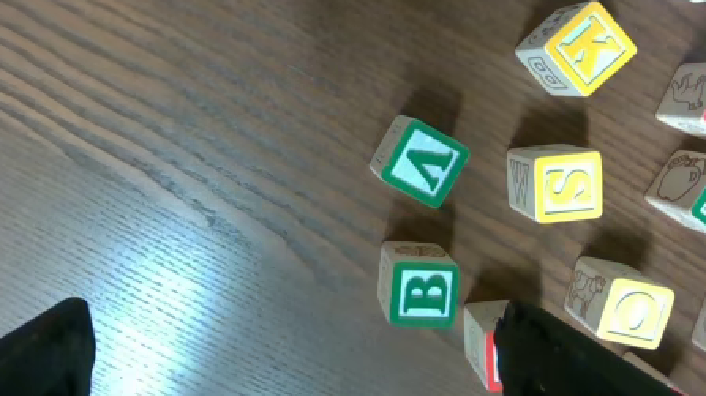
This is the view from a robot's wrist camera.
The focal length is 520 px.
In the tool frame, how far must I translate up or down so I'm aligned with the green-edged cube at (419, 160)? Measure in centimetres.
down by 3.1 cm

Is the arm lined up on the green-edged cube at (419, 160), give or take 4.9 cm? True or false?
false

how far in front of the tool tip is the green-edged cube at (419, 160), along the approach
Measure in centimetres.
12.7 cm

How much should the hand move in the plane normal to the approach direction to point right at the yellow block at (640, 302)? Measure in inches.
right by 6.3 in, down by 3.7 in

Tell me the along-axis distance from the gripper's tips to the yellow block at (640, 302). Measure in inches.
4.2 in

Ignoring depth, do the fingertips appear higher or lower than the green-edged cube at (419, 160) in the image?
lower

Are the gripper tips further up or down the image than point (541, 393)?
up

